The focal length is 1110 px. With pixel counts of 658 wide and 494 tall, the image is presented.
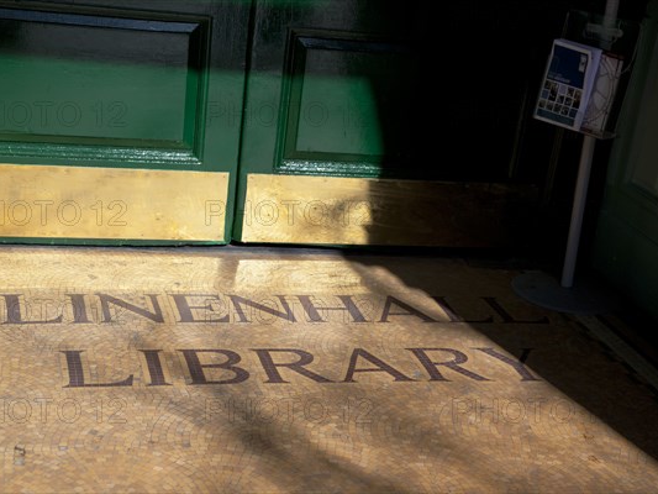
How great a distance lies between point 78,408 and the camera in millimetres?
3754

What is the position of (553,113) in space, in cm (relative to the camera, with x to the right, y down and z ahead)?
(95, -57, 470)

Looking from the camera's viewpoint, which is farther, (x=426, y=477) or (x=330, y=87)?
(x=330, y=87)

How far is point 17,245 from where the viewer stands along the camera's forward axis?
490 cm

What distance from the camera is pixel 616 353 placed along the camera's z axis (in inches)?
181

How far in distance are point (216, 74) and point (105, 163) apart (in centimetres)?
62

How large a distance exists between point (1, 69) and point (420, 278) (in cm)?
205

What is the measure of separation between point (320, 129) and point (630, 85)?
4.67 ft

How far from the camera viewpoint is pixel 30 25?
4528mm

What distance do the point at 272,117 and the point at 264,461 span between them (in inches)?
72.5

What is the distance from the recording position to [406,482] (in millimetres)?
3565

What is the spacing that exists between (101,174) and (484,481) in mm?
2214

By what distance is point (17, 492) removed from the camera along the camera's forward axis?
3.29 m

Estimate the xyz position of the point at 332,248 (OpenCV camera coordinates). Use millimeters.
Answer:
(18, 9, 5270)

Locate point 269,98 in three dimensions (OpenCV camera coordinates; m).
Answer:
(-0.26, -0.66, 4.89)

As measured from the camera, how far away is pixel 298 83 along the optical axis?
4894 mm

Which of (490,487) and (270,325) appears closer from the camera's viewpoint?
(490,487)

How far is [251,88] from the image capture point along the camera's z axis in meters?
4.85

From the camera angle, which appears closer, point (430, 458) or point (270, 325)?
point (430, 458)

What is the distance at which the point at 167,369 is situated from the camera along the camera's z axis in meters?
4.08

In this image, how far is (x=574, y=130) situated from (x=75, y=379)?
7.49ft
